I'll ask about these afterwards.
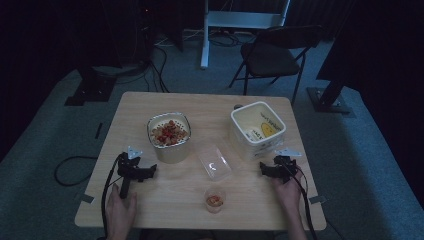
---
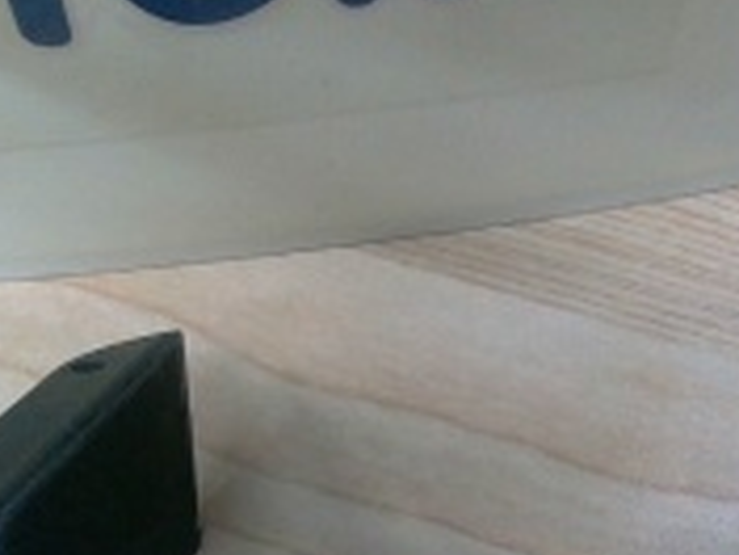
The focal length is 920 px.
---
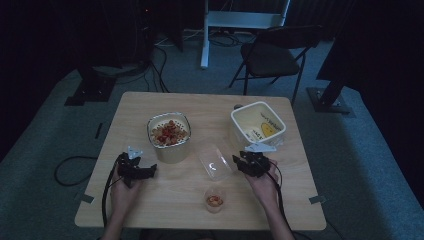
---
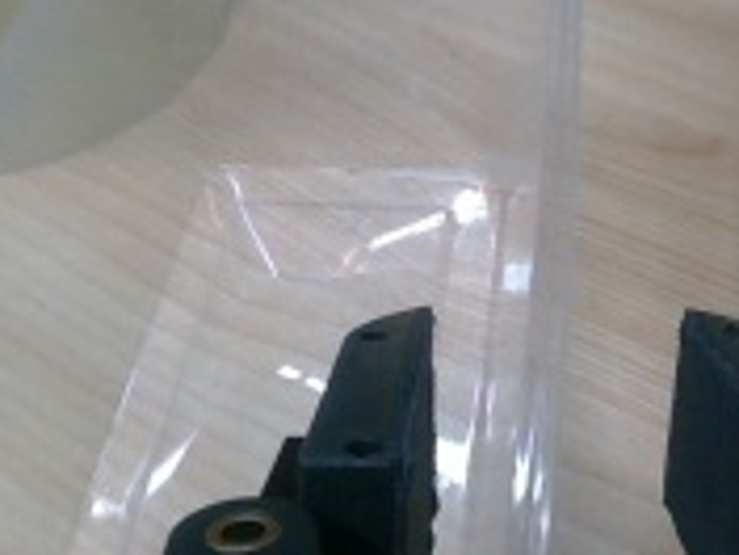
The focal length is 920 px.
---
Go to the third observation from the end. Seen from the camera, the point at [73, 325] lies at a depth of 11.7 centimeters.
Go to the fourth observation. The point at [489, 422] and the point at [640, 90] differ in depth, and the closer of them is the point at [489, 422].
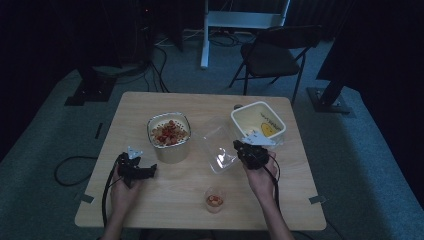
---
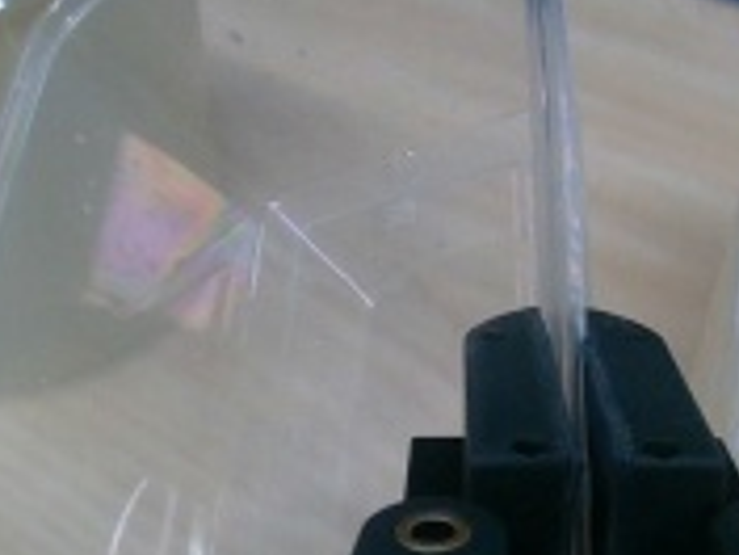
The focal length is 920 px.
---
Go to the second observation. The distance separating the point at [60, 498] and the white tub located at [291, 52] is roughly 4.4 centimeters.
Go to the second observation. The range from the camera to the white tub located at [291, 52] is 8.6 centimeters.
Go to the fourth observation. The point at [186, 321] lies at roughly 22.5 centimeters from the camera.
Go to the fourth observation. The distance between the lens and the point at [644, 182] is 23.3 centimeters.
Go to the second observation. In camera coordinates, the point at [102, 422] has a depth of 7.3 centimeters.
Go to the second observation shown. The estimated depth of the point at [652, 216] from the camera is 11.5 centimeters.
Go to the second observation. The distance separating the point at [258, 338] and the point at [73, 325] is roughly 2.3 centimeters.
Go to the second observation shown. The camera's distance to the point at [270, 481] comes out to 10.2 centimeters.
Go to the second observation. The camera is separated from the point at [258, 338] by 11.3 centimeters.
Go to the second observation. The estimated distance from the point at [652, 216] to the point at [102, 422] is 7.4 centimeters.
